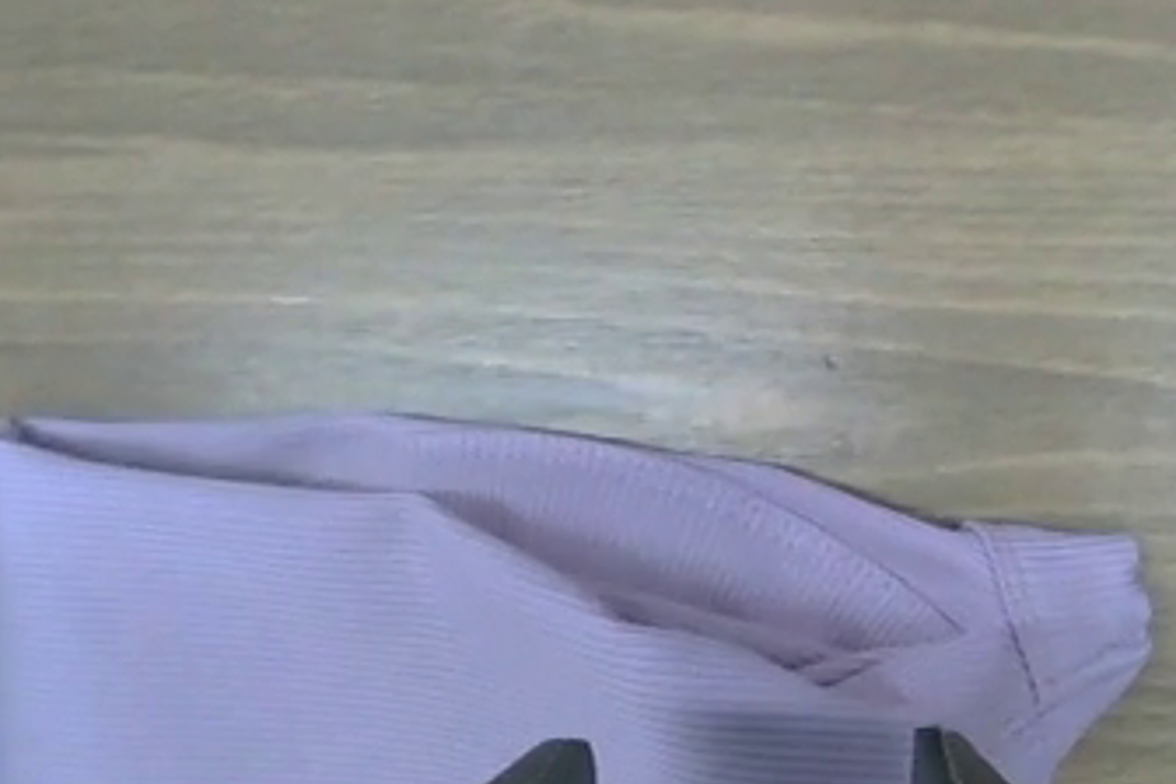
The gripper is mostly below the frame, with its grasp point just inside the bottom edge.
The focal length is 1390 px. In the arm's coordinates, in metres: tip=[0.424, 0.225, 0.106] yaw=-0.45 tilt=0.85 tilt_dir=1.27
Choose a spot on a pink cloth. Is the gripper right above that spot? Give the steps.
Pink cloth: pixel (257, 645)
Going straight down, the gripper lands at: (831, 702)
Gap right in the picture: about -0.095 m
Gap up in the picture: about 0.008 m
Picture right, in the arm's axes = (cos(yaw), sin(yaw)) = (cos(-0.45), sin(-0.45)) = (0.900, -0.435)
Picture up, in the arm's axes = (-sin(yaw), cos(yaw)) = (0.435, 0.900)
Move = gap right * picture right + gap up * picture up = -0.095 * (0.900, -0.435) + 0.008 * (0.435, 0.900) = (-0.082, 0.049) m
Target = tip + move = (0.424, 0.225) + (-0.082, 0.049) = (0.342, 0.274) m
Length of the move = sqrt((-0.082)^2 + 0.049^2) = 0.096 m
Lined up (within 0.02 m)? 0.096 >= 0.02, so no
